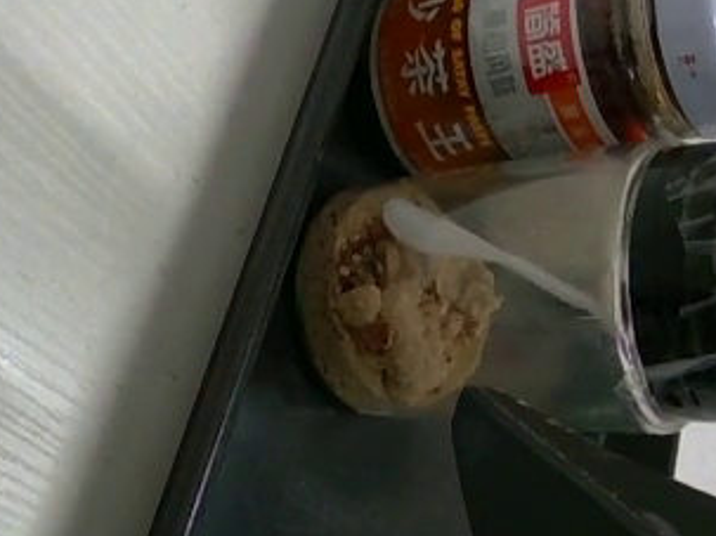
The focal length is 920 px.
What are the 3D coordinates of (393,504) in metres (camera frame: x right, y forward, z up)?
(0.010, 0.270, -0.069)

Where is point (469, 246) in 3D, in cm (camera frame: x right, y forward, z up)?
(2.5, 22.1, 0.5)

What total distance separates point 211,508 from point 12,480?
5.4 cm

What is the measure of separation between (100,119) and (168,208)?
0.086 feet

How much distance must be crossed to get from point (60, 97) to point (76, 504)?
0.278 feet

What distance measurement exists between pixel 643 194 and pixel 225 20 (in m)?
0.11

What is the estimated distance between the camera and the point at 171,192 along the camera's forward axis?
210 millimetres

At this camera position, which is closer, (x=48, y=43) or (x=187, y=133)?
(x=48, y=43)

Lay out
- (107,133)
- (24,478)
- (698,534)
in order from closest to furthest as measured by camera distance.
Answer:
(698,534) → (24,478) → (107,133)

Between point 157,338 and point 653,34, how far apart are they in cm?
13.2

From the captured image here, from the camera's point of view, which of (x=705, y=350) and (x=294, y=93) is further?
(x=294, y=93)

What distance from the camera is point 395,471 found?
0.27 meters

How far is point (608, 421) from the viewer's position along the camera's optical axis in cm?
21.3

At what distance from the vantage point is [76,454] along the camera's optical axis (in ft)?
0.60

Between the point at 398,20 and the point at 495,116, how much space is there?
4.0 centimetres

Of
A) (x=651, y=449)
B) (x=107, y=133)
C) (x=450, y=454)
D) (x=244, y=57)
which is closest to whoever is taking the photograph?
(x=107, y=133)

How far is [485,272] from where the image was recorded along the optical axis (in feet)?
0.71

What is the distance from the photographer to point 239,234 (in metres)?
0.23

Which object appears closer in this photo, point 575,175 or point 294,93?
point 575,175

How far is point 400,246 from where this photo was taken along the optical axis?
0.784ft

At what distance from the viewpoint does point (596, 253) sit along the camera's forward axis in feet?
0.64

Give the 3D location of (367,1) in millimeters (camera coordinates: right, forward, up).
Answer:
(2, 237, 67)

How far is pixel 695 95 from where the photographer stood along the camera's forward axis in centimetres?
22.7
